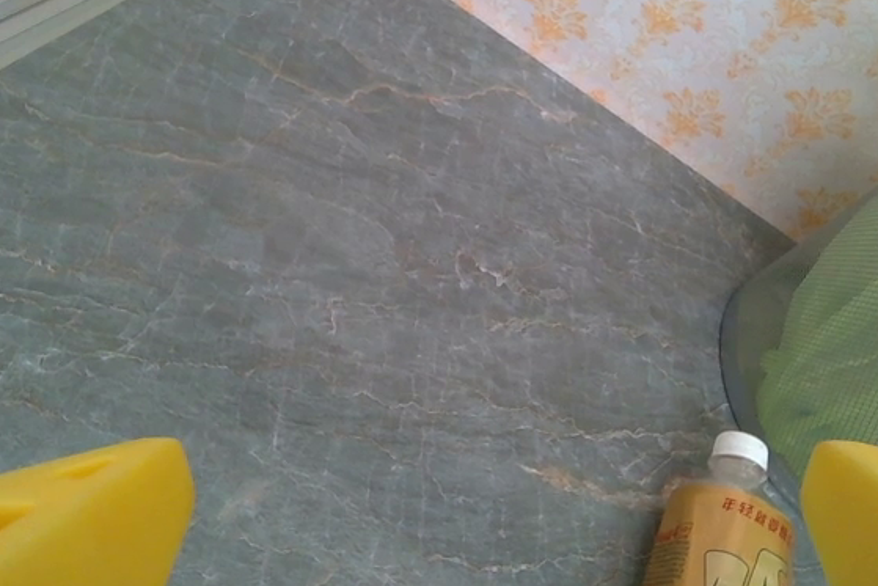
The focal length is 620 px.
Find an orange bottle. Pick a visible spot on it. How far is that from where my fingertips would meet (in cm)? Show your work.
Where the fingertips would meet: pixel (496, 470), depth ≈ 9.4 cm
Orange bottle: pixel (721, 563), depth ≈ 29.3 cm
Forward = object depth − fingertip depth = 29.3 − 9.4 = 19.9 cm
Right of the fingertips ≈ 11.0 cm
Down from the fingertips ≈ 11.9 cm
Distance = √(forward² + right² + down²) = √(19.9² + 11.0² + 11.9²) = 25.7 cm
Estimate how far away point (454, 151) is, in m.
0.436
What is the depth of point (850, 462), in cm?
8.4
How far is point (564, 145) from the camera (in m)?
0.488
